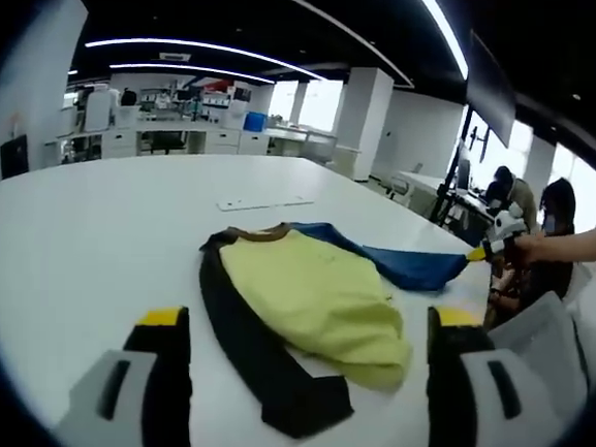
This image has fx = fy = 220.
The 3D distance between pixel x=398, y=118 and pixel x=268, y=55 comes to 3.571 m.
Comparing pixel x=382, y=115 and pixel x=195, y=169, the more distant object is pixel x=382, y=115.
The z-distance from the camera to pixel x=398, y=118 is 4.637 m.
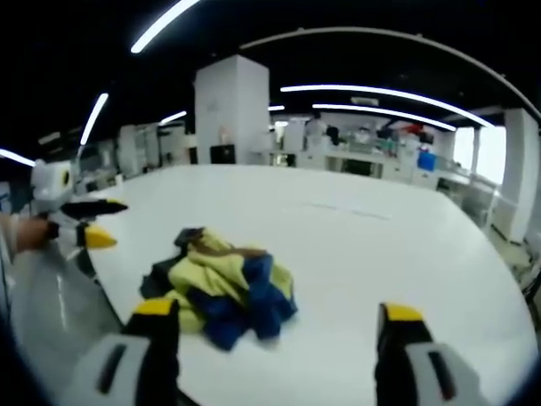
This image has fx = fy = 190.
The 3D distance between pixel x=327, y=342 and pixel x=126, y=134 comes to 6.332 m.
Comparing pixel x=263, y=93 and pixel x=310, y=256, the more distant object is pixel x=263, y=93.
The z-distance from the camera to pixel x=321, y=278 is 0.280 m.
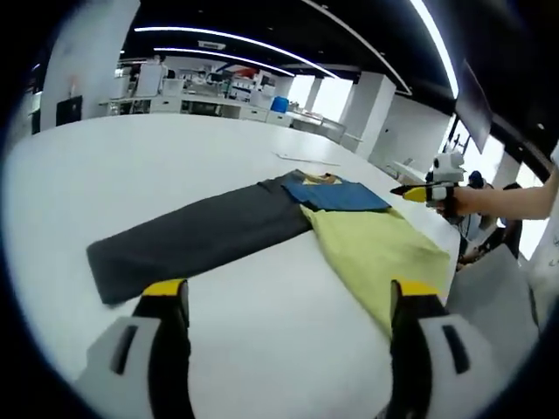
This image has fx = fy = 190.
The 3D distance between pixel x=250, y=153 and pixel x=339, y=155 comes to 0.535 m.
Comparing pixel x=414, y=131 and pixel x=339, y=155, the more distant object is pixel x=414, y=131.
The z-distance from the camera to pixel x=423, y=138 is 3.833 m.
